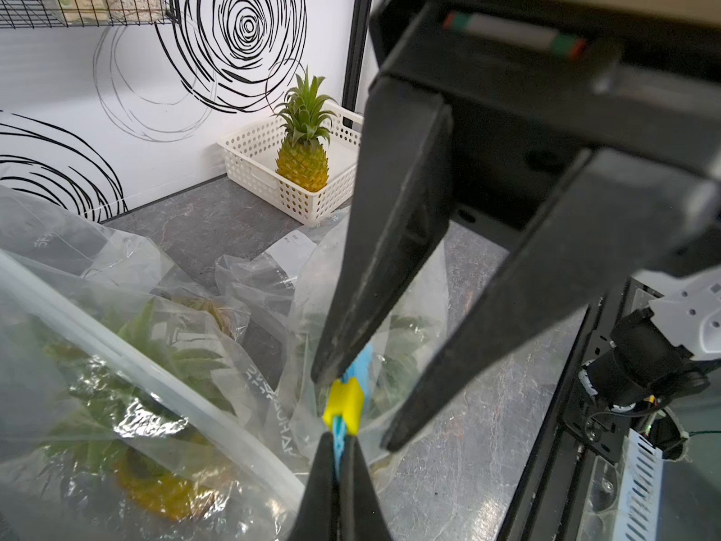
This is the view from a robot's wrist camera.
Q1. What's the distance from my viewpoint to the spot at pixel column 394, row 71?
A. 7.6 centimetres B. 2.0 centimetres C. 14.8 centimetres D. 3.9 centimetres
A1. A

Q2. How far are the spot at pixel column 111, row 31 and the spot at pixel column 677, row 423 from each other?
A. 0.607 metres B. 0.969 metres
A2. B

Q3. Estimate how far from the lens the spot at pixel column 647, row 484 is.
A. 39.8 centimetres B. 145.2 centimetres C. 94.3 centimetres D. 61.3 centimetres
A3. A

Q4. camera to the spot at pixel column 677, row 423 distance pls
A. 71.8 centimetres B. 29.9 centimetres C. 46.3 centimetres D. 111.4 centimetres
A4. C

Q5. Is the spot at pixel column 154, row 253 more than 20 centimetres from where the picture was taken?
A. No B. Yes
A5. B

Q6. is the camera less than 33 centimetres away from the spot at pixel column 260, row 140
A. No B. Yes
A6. A

